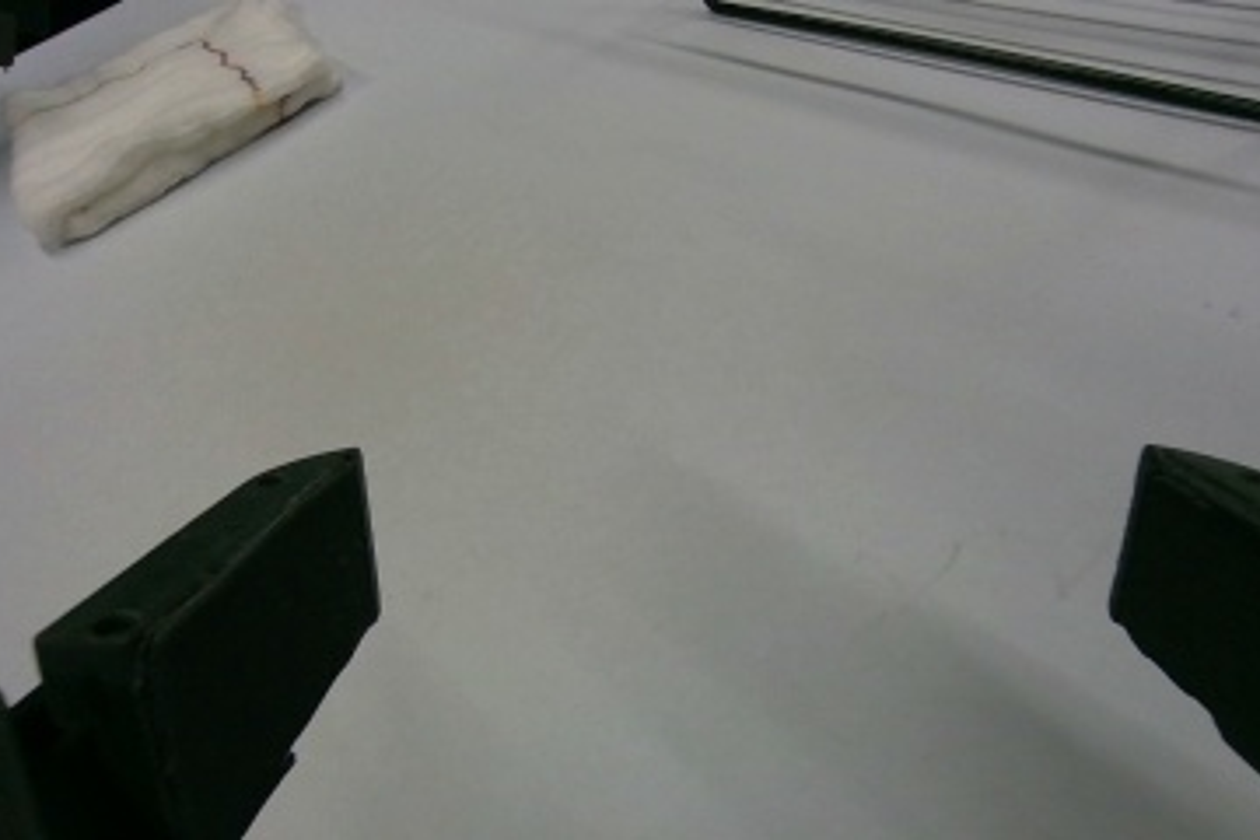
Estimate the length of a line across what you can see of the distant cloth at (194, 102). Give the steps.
Actual size ≈ 13.5 cm
Edges: (11, 184), (318, 48)
Apparent size = √((318 − 11)² + (184 − 48)²) = 336 px
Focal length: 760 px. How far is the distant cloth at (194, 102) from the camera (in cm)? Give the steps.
Distance = focal length × actual size ÷ apparent size = 760 × 13.5 ÷ 336 = 30.5 cm
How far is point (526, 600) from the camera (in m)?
0.154
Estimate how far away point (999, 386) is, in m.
0.160
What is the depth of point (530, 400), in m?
0.188
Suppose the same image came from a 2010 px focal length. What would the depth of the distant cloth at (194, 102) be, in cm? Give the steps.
Distance = focal length × actual size ÷ apparent size = 2010 × 13.5 ÷ 336 = 80.8 cm
